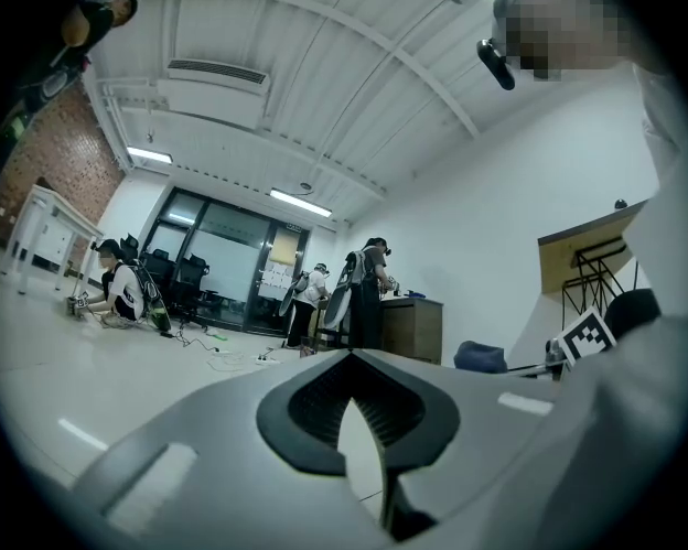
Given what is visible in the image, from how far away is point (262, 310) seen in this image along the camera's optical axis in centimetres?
316.7

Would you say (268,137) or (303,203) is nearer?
(268,137)

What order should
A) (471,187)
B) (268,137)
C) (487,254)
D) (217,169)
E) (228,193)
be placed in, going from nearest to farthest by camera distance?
1. (487,254)
2. (471,187)
3. (268,137)
4. (217,169)
5. (228,193)

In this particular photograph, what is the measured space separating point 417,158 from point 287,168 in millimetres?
2194

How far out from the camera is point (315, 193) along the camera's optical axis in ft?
10.27

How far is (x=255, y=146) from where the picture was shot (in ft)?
6.93

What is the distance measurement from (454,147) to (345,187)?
6.371 feet

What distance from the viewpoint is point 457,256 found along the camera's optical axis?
151.7cm

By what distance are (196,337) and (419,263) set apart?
2.75 meters

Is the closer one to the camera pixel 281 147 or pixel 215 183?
pixel 281 147

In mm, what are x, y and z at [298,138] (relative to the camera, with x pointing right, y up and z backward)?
(-692, 2054, -2024)

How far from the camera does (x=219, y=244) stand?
9.712ft

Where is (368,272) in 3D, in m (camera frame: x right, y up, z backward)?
(0.238, 0.021, -1.582)

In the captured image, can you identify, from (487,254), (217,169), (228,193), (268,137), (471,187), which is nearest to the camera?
(487,254)

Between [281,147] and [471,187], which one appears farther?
[281,147]

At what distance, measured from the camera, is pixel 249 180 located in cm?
282.6

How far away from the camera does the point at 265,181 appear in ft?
9.41

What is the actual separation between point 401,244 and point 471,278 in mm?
1106

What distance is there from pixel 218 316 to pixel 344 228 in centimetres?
329.7

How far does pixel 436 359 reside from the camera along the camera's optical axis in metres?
1.34

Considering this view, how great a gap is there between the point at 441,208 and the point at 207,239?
414.3 centimetres

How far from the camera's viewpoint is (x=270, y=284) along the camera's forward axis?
3339 millimetres

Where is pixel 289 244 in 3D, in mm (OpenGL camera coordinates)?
(-1270, 717, -3726)
